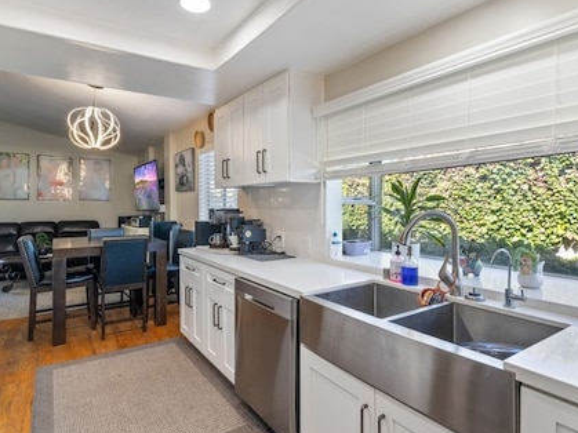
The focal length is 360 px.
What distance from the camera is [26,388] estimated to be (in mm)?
2422

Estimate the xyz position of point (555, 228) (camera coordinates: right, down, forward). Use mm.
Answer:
(1240, 63, 1806)

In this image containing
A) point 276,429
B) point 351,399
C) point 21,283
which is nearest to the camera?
point 351,399

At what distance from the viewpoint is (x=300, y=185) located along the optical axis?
2950 mm

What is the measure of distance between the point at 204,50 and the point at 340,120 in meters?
1.09

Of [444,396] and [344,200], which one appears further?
[344,200]

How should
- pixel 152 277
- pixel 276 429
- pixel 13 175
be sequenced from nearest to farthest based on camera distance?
1. pixel 276 429
2. pixel 152 277
3. pixel 13 175

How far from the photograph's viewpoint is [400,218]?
2410 millimetres

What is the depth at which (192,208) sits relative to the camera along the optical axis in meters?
5.35

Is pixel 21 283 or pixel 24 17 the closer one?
pixel 24 17

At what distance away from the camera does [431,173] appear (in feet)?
7.51

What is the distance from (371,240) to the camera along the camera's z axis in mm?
2769

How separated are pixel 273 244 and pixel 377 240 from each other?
0.90 metres

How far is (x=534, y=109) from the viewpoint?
163cm

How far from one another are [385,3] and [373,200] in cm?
126

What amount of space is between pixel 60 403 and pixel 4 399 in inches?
16.0

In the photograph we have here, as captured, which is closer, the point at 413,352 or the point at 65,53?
the point at 413,352

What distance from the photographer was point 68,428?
2.00 metres

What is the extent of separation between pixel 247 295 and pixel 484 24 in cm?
186

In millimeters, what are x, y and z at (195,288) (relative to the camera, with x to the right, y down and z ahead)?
(-799, 617, 2992)

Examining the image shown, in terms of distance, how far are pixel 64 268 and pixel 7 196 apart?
194 inches

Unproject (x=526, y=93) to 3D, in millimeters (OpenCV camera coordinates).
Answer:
(997, -516, 1652)

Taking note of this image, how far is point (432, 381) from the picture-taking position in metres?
1.20
